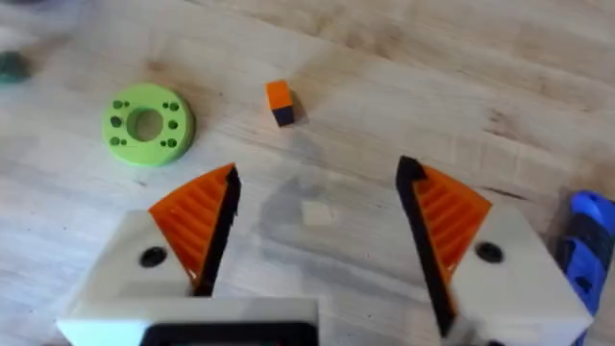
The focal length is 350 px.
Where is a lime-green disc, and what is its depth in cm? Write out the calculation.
Location: (146, 97)
Edges: (103, 124), (193, 124)
Apparent size = 193 − 103 = 90 px
True size ≈ 9.2 cm
Distance from the camera = focal length × true size ÷ apparent size = 350 × 9.2 ÷ 90 = 35.8 cm
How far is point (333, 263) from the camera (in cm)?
37.6
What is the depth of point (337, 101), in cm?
40.4
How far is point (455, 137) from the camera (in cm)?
40.1
